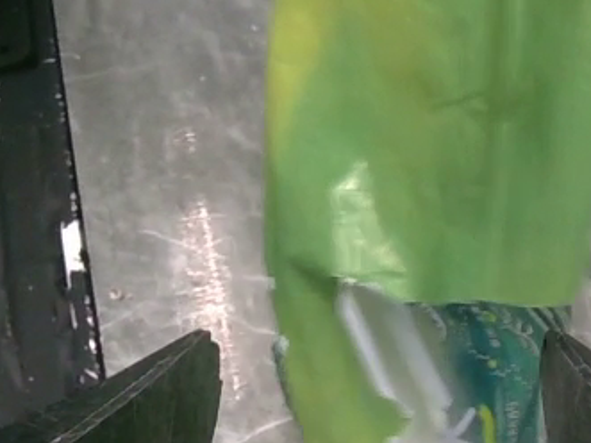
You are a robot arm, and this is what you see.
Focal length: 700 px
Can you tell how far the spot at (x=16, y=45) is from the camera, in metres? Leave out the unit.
0.449

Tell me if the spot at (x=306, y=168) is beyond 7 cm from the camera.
yes

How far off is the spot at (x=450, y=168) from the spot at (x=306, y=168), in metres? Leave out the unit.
0.040

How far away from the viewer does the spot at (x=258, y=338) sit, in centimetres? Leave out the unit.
37.9

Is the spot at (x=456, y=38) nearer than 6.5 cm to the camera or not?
no

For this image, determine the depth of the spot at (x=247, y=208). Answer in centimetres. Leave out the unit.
40.4

